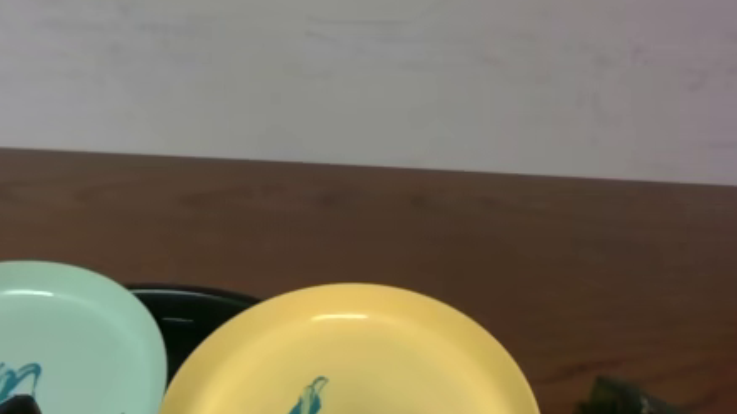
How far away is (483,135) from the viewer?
0.622m

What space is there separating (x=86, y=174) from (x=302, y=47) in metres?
0.260

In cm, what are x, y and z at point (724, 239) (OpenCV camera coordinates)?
(33.4, 3.2, 56.0)

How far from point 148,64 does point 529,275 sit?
1.382 ft

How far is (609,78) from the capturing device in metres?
0.605

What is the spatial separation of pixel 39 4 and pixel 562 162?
1.899 feet

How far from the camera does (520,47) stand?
1.911 ft

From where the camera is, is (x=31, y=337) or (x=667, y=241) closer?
(x=31, y=337)

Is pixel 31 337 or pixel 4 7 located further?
pixel 4 7

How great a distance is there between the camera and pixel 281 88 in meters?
0.574

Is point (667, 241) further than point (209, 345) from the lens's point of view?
Yes

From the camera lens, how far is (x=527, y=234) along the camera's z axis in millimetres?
528

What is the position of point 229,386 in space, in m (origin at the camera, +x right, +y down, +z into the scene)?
(-0.075, 0.096, 0.283)

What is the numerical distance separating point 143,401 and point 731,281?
18.65 inches

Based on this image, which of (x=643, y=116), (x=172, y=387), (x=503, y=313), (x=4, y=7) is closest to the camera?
(x=172, y=387)

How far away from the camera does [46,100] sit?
0.556m

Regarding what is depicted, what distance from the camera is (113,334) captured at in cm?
30.6

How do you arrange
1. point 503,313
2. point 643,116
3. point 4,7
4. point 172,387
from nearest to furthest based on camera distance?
point 172,387 < point 503,313 < point 4,7 < point 643,116

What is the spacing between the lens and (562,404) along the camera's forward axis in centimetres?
33.9

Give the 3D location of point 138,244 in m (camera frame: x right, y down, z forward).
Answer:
(-0.193, 0.032, 0.438)

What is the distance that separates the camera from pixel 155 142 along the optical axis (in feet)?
1.929

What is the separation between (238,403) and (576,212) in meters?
0.419

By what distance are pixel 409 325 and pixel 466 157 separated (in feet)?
1.163
